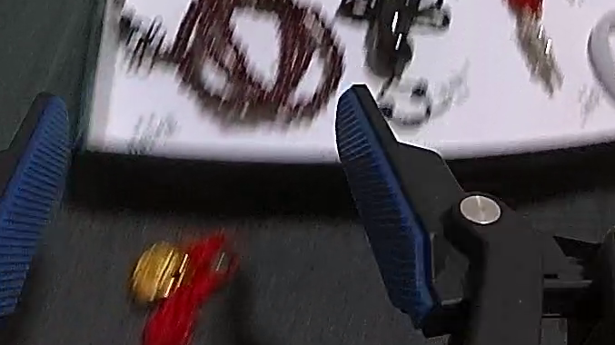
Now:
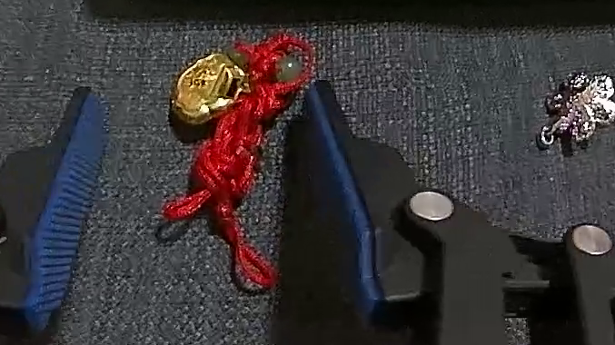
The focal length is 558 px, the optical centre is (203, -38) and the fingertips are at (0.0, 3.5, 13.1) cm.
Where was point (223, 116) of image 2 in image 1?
[168, 296]
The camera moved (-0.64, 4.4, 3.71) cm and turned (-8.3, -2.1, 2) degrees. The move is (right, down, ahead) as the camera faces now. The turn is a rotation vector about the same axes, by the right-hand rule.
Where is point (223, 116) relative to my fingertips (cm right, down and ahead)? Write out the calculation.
Match in image 1: (168, 296)
Lens distortion: too large to triangulate
Depth: about 12.1 cm
Right of the camera = (x - centre x) * depth / focal length = (223 - 203) * 12.1 / 558 = 0.4 cm
Down from the camera = (y - centre y) * depth / focal length = (116 - (-38)) * 12.1 / 558 = 3.3 cm
From the fingertips = (right, down, depth) - fingertips = (0.4, 3.3, 12.1) - (0.0, 3.5, 13.1) = (0.4, -0.2, -1.0) cm
Is that point where the fingertips would close? yes
